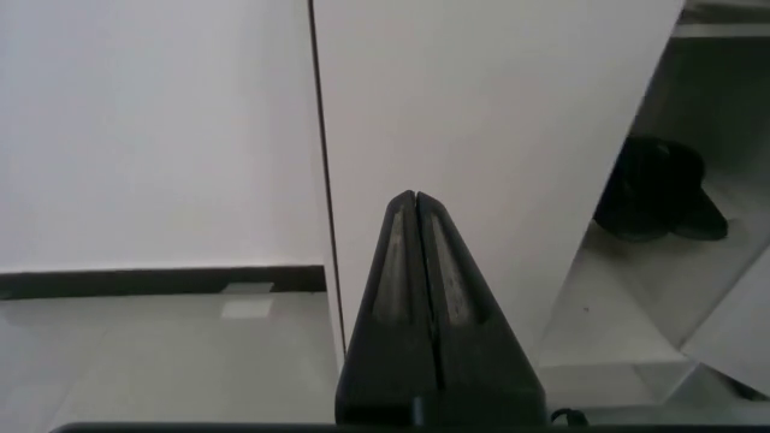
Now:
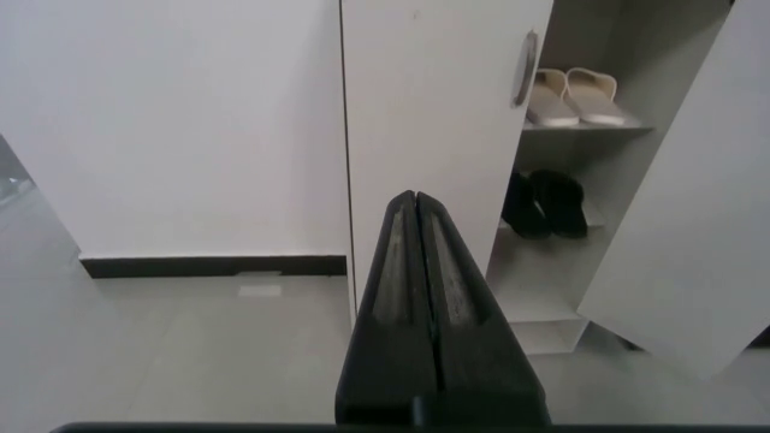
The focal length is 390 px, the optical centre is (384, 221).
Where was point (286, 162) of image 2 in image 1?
[245, 131]
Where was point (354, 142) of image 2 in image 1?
[318, 34]
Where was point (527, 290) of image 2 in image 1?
[598, 317]
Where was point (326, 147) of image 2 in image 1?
[301, 106]
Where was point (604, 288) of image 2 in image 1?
[741, 320]
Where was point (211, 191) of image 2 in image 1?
[140, 175]
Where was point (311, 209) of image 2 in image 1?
[284, 201]
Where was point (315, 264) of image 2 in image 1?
[295, 276]
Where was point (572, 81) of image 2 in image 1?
out of view
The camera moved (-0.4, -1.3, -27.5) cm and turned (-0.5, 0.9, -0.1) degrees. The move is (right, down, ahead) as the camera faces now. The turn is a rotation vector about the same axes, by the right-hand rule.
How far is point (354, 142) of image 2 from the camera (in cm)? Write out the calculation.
Same point in image 1: (318, 34)
Lens distortion: small
Corrected for the turn = (318, 34) rotated by (0.5, -0.9, 0.1) degrees = (312, 29)
Shift in y = 29 − 142 = -113 px
Pixels from centre = 29 − 221 = -192 px
Depth = (focal length × move down − pixels from centre × move ahead) / shift = (390 × (-1.3) − (-192) × (-27.5)) / (-113) = (-507 − 5280) / (-113) = -5787 / (-113) = 51.2 cm
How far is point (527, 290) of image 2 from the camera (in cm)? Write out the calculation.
Same point in image 1: (598, 317)
Lens distortion: small
Corrected for the turn = (598, 317) rotated by (0.5, -0.9, 0.1) degrees = (589, 313)
Shift in x = 589 − 527 = 62 px
Pixels from centre = 589 − 384 = 205 px
Depth = (focal length × move right − pixels from centre × move ahead) / shift = (390 × (-0.4) − 205 × (-27.5)) / 62 = (-156 − (-5637.5)) / 62 = 5481.5 / 62 = 88.4 cm
